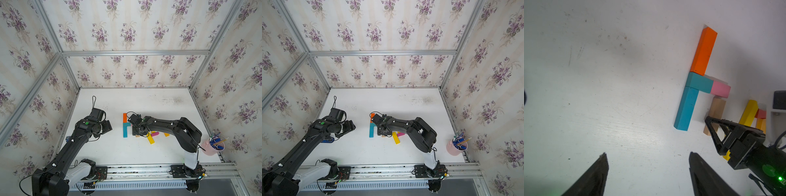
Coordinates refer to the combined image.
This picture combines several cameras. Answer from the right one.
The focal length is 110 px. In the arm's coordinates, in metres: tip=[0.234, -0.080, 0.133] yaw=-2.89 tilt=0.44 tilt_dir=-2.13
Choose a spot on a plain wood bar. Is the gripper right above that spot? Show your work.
Plain wood bar: pixel (716, 108)
Spot straight below the gripper: (630, 113)
Offset right in the image ≈ 0.206 m
Offset up in the image ≈ -0.007 m (as if seen from straight overhead; perspective puts the point's pixel above the landing spot)
Image right, in the arm's axes = (cos(yaw), sin(yaw)) = (cos(-2.89), sin(-2.89)) = (-0.969, -0.249)
Image up, in the arm's axes = (-sin(yaw), cos(yaw)) = (0.249, -0.969)
Move = offset right × image right + offset up × image up = 0.206 × (-0.969, -0.249) + (-0.007) × (0.249, -0.969) = (-0.201, -0.045) m
Target = tip + move = (0.234, -0.080) + (-0.201, -0.045) = (0.033, -0.125) m
Length of the move = √((-0.201)² + (-0.045)²) = 0.206 m
Lined up (within 0.02 m)? 0.206 ≥ 0.02, so no
